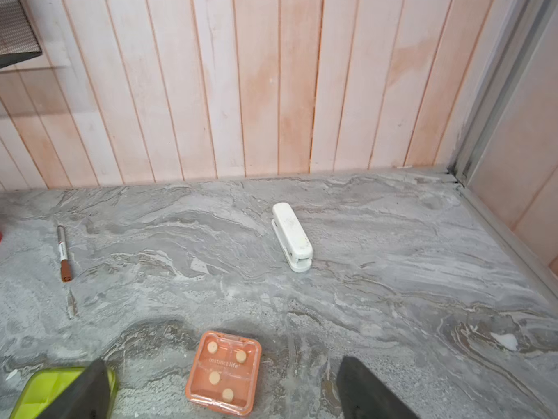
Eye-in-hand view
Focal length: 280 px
When the spot at pixel x=226, y=369 and the spot at pixel x=414, y=48 are compared by camera distance, the farther is the spot at pixel x=414, y=48.
When the spot at pixel x=349, y=27 and the spot at pixel x=351, y=125 are compared by camera distance, the farther is the spot at pixel x=351, y=125.
When the spot at pixel x=293, y=346 and the spot at pixel x=276, y=150 are compared by camera distance, the farther is the spot at pixel x=276, y=150.
The distance from the spot at pixel x=349, y=27 to the spot at pixel x=276, y=150 is 225 millimetres.
In the real scene, the spot at pixel x=343, y=346 and the spot at pixel x=293, y=346 are separated by 55 millimetres, point to point.
The depth of the spot at pixel x=343, y=346 is 328 millimetres.
Measured point to point, the spot at pixel x=414, y=48 and the spot at pixel x=226, y=369 are 532 millimetres apart.
